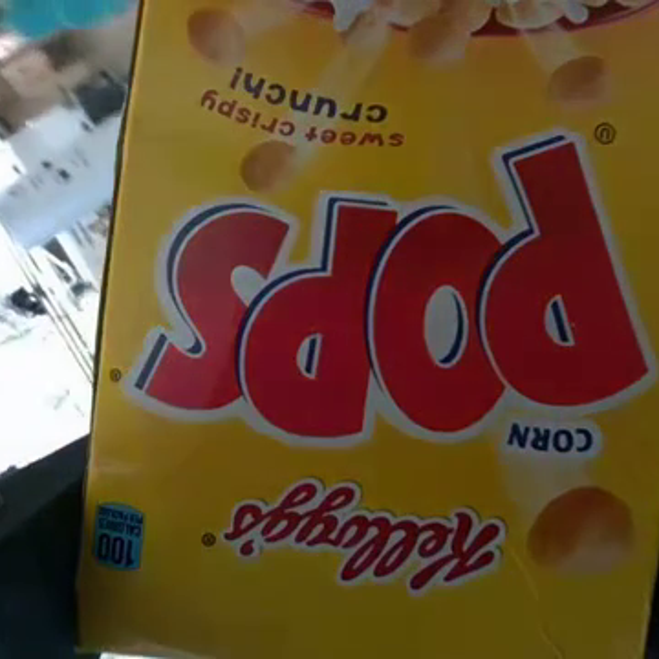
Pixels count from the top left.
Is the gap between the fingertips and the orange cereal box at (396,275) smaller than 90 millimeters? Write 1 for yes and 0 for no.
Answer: 1
